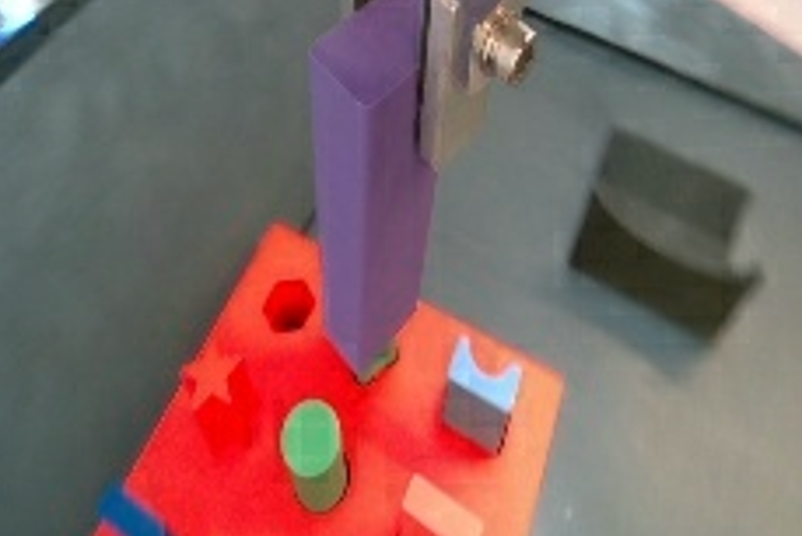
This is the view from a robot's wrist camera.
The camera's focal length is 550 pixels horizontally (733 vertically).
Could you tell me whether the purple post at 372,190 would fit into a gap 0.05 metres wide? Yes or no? yes
